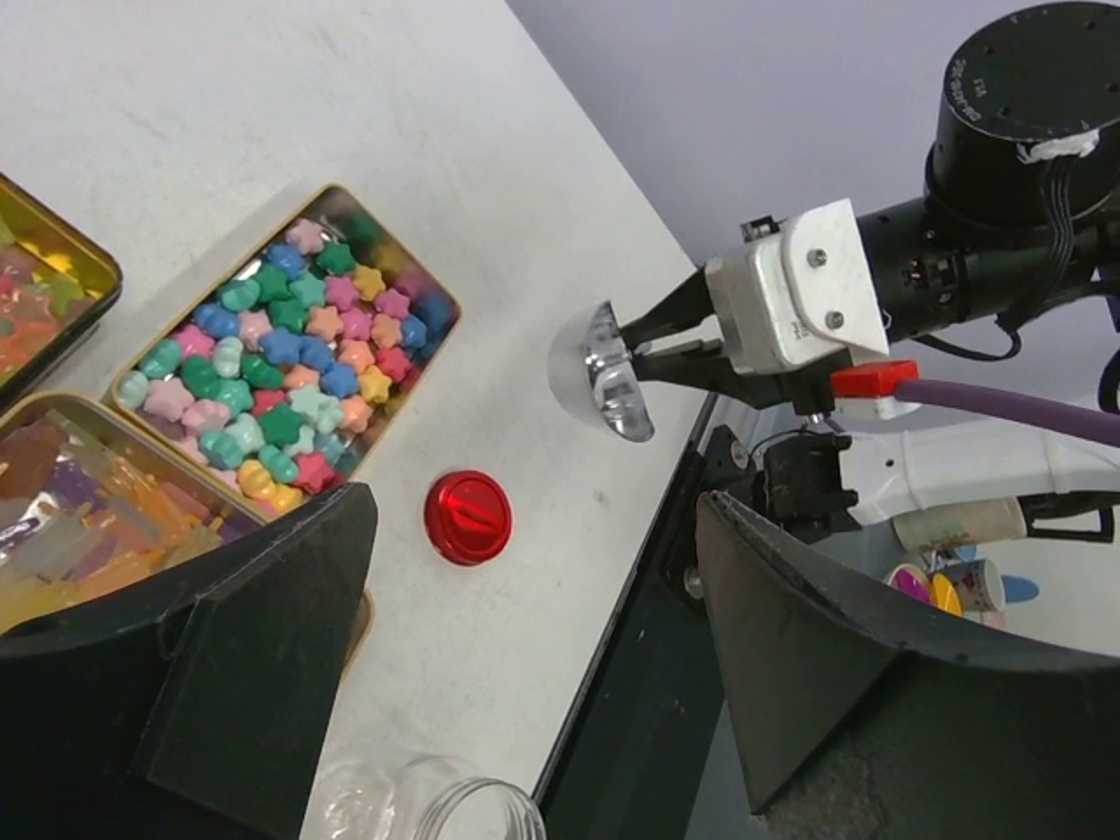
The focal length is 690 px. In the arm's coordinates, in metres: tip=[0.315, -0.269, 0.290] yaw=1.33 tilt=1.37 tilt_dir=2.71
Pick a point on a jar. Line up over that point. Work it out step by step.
Jar: at (371, 795)
Going straight down, the gripper lands at: (180, 625)
Error right in the picture ≈ 0.118 m
Error up in the picture ≈ -0.080 m
Picture right, in the arm's axes = (cos(yaw), sin(yaw)) = (cos(1.33), sin(1.33)) = (0.238, 0.971)
Picture up, in the arm's axes = (-sin(yaw), cos(yaw)) = (-0.971, 0.238)
Move = error right · picture right + error up · picture up = 0.118 · (0.238, 0.971) + (-0.080) · (-0.971, 0.238) = (0.106, 0.096) m
Target = tip + move = (0.315, -0.269) + (0.106, 0.096) = (0.421, -0.173) m
Length of the move = √(0.106² + 0.096²) = 0.143 m
Lined up before moving (within 0.02 m)? 0.143 ≥ 0.02, so no
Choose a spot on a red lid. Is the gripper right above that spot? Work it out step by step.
Red lid: at (468, 515)
Going straight down, the gripper lands at: (180, 625)
Error right in the picture ≈ 0.157 m
Error up in the picture ≈ 0.086 m
Picture right, in the arm's axes = (cos(yaw), sin(yaw)) = (cos(1.33), sin(1.33)) = (0.238, 0.971)
Picture up, in the arm's axes = (-sin(yaw), cos(yaw)) = (-0.971, 0.238)
Move = error right · picture right + error up · picture up = 0.157 · (0.238, 0.971) + 0.086 · (-0.971, 0.238) = (-0.046, 0.173) m
Target = tip + move = (0.315, -0.269) + (-0.046, 0.173) = (0.269, -0.096) m
Length of the move = √((-0.046)² + 0.173²) = 0.179 m
Lined up (within 0.02 m)? 0.179 ≥ 0.02, so no
